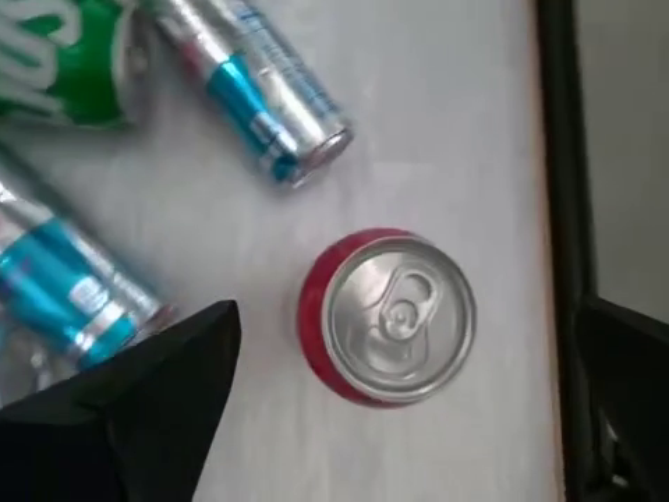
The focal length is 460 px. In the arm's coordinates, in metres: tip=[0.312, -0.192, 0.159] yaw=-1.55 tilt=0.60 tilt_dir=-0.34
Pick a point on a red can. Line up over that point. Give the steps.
Red can: at (385, 306)
Where the gripper would land: (357, 332)
Error right in the picture ~ 0.010 m
Error up in the picture ~ 0.009 m
Picture right, in the arm's axes = (cos(yaw), sin(yaw)) = (cos(-1.55), sin(-1.55)) = (0.021, -1.000)
Picture up, in the arm's axes = (-sin(yaw), cos(yaw)) = (1.000, 0.021)
Move = error right * picture right + error up * picture up = 0.010 * (0.021, -1.000) + 0.009 * (1.000, 0.021) = (0.009, -0.010) m
Target = tip + move = (0.312, -0.192) + (0.009, -0.010) = (0.321, -0.202) m
Length of the move = sqrt(0.009**2 + (-0.010)**2) = 0.013 m
Lined up before moving (within 0.02 m)? 0.013 < 0.02, so yes
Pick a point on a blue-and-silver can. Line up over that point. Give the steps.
Blue-and-silver can: at (250, 70)
Where the gripper would land: (357, 332)
Error right in the picture ~ -0.041 m
Error up in the picture ~ 0.129 m
Picture right, in the arm's axes = (cos(yaw), sin(yaw)) = (cos(-1.55), sin(-1.55)) = (0.021, -1.000)
Picture up, in the arm's axes = (-sin(yaw), cos(yaw)) = (1.000, 0.021)
Move = error right * picture right + error up * picture up = -0.041 * (0.021, -1.000) + 0.129 * (1.000, 0.021) = (0.128, 0.044) m
Target = tip + move = (0.312, -0.192) + (0.128, 0.044) = (0.440, -0.148) m
Length of the move = sqrt(0.128**2 + 0.044**2) = 0.135 m
Lined up before moving (within 0.02 m)? 0.135 >= 0.02, so no
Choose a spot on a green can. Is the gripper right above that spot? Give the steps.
Green can: at (42, 60)
Where the gripper would land: (357, 332)
Error right in the picture ~ -0.127 m
Error up in the picture ~ 0.113 m
Picture right, in the arm's axes = (cos(yaw), sin(yaw)) = (cos(-1.55), sin(-1.55)) = (0.021, -1.000)
Picture up, in the arm's axes = (-sin(yaw), cos(yaw)) = (1.000, 0.021)
Move = error right * picture right + error up * picture up = -0.127 * (0.021, -1.000) + 0.113 * (1.000, 0.021) = (0.110, 0.129) m
Target = tip + move = (0.312, -0.192) + (0.110, 0.129) = (0.422, -0.063) m
Length of the move = sqrt(0.110**2 + 0.129**2) = 0.170 m
Lined up (within 0.02 m)? 0.170 >= 0.02, so no
